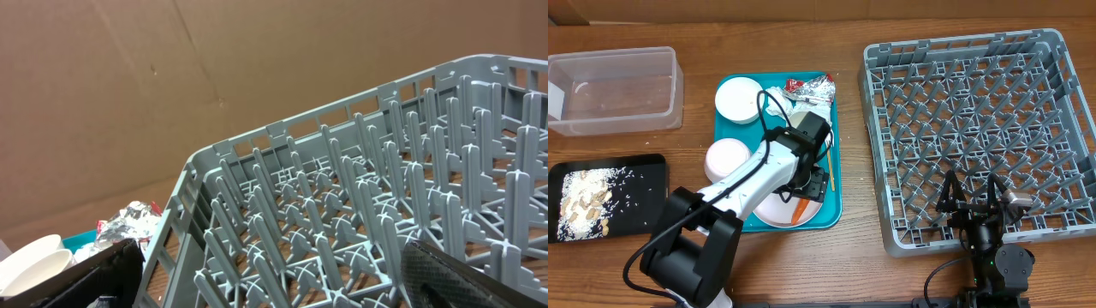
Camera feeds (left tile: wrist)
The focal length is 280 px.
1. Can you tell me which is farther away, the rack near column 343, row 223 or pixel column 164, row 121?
pixel column 164, row 121
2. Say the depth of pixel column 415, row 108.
~44.3cm
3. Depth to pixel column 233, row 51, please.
~54.9cm
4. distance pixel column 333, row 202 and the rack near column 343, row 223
~5.7cm
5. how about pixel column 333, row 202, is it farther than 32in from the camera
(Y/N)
N
